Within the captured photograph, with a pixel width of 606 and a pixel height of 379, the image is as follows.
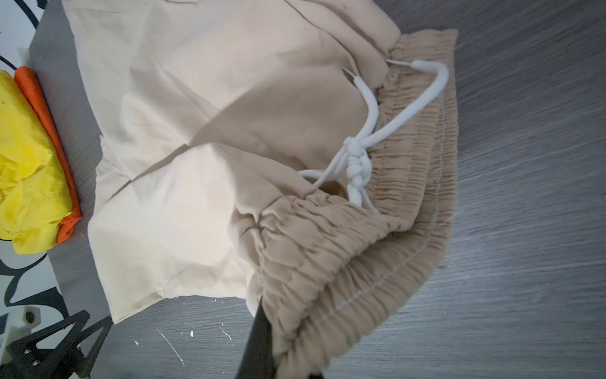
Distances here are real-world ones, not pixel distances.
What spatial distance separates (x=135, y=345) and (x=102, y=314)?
0.410 ft

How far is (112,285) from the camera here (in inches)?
13.46

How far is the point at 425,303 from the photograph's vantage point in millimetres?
175

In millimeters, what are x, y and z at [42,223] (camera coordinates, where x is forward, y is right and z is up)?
(411, -481, -58)

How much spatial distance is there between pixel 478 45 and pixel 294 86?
12.6cm

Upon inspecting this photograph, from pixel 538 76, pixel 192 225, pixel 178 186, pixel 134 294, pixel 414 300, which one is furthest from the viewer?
pixel 134 294

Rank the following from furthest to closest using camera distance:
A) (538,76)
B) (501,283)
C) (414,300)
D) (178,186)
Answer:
(178,186) > (414,300) > (501,283) > (538,76)

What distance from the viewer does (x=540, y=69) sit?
128 millimetres

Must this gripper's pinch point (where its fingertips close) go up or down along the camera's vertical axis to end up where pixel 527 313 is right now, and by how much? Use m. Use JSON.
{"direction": "down", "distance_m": 0.029}

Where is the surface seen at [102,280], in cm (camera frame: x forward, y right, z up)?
(34.6, -30.6, -13.6)

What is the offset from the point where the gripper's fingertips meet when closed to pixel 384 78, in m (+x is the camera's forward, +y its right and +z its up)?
(0.059, 0.069, 0.127)

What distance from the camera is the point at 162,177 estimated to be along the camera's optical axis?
0.770 ft

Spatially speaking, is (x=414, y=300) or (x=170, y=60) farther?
(x=170, y=60)

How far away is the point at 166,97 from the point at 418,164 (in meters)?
0.261

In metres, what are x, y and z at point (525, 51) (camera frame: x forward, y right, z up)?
(0.130, 0.144, 0.080)

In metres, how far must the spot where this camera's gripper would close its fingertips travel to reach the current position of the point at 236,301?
0.211

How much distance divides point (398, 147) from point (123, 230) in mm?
372

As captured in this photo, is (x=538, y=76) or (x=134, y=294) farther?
(x=134, y=294)

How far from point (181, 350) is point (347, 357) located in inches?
11.34

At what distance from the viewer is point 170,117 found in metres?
0.240

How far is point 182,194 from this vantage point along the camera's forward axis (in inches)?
8.20

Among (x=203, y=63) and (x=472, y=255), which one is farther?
(x=203, y=63)

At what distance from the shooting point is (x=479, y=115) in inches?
5.64

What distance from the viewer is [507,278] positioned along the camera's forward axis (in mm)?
149

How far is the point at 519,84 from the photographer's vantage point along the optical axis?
0.436ft

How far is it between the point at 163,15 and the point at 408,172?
29.0 cm

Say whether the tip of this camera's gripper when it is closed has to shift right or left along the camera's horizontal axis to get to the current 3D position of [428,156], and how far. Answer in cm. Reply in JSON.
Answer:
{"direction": "right", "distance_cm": 8.3}
